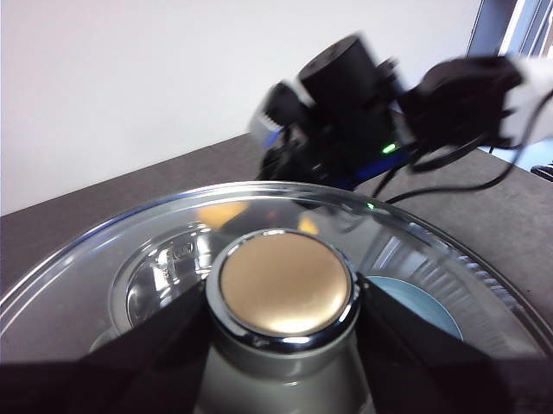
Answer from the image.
> Which of the two, pixel (5,75) or pixel (229,249), is further from the camera? Format: JSON
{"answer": "pixel (5,75)"}
> I'd like the distance from the camera to pixel (152,309). (Unit: inches) Format: JSON
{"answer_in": 6.7}
> Tell me the distance between the camera and pixel (300,141). (Unit: inches) Format: JSON
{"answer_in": 14.0}
> Which is nearer to us in this shot, pixel (32,188) or pixel (420,47)? Format: JSON
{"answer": "pixel (32,188)"}
